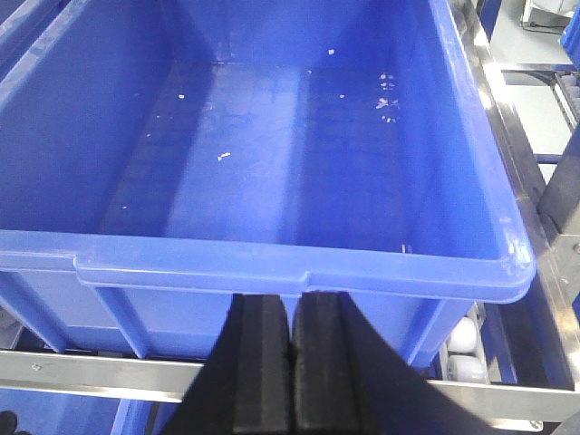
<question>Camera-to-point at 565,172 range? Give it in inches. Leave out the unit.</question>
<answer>16.3</answer>
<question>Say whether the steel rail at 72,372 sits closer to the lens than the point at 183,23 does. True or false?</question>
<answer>True.</answer>
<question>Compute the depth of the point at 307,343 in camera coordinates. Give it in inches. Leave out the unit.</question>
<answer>3.6</answer>
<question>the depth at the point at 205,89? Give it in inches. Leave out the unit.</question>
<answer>24.5</answer>
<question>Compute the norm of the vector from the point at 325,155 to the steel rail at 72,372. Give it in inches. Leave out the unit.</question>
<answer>13.3</answer>
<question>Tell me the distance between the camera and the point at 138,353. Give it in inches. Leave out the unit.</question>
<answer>13.8</answer>
